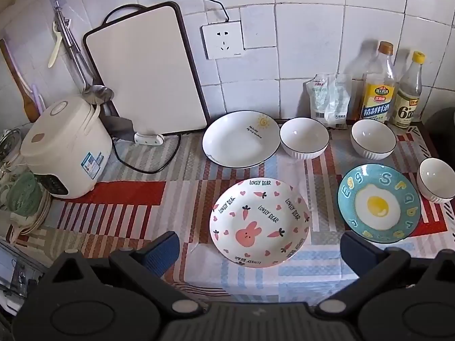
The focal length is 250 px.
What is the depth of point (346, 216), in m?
0.49
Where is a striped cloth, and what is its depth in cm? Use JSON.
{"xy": [129, 208], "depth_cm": 57.3}
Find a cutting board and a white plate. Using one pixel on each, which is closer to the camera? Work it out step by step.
Cutting board: pixel (141, 56), depth ≈ 51.6 cm
White plate: pixel (242, 139), depth ≈ 66.4 cm
Depths: 51.6 < 66.4
Closer to the camera: cutting board
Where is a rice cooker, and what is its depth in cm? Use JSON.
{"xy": [66, 148], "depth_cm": 48.5}
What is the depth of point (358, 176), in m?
0.55
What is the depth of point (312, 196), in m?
0.55
